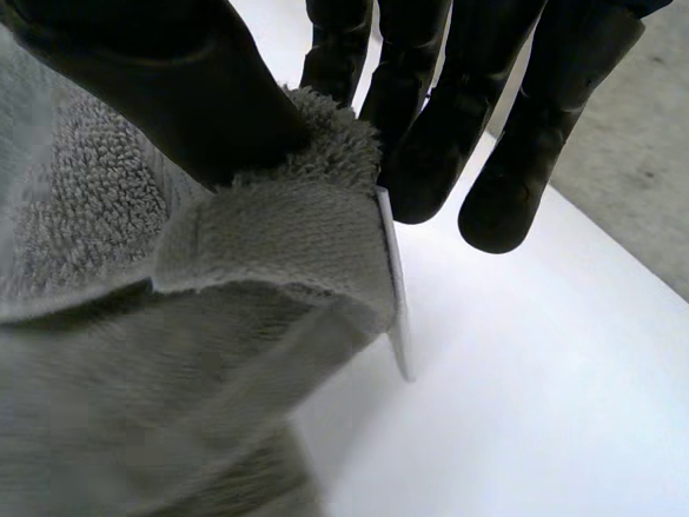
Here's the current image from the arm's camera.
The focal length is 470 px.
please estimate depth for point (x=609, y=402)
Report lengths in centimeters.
32.1

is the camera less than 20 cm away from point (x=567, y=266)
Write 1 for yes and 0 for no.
0

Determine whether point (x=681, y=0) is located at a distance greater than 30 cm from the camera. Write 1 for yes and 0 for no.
1

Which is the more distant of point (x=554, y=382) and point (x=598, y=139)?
point (x=598, y=139)

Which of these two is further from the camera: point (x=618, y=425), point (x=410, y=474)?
point (x=618, y=425)

